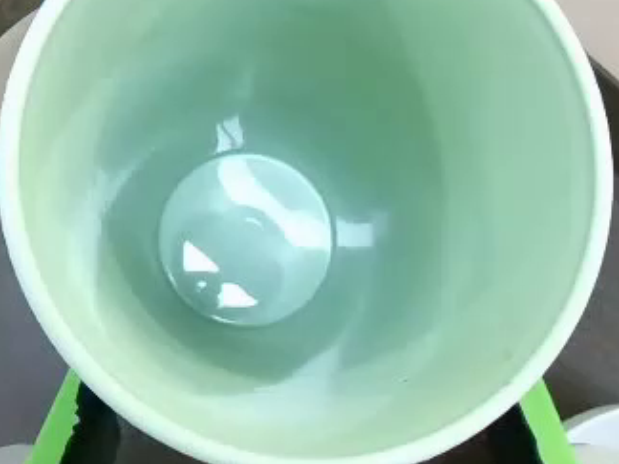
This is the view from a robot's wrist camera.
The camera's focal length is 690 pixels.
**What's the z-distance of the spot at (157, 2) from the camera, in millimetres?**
About 114 mm

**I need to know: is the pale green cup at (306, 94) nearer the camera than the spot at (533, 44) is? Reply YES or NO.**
NO

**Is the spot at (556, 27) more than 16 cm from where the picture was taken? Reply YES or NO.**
NO

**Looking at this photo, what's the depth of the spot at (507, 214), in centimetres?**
About 12.1 cm

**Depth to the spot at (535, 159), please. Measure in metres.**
About 0.112 m

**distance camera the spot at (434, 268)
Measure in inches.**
About 5.8 in

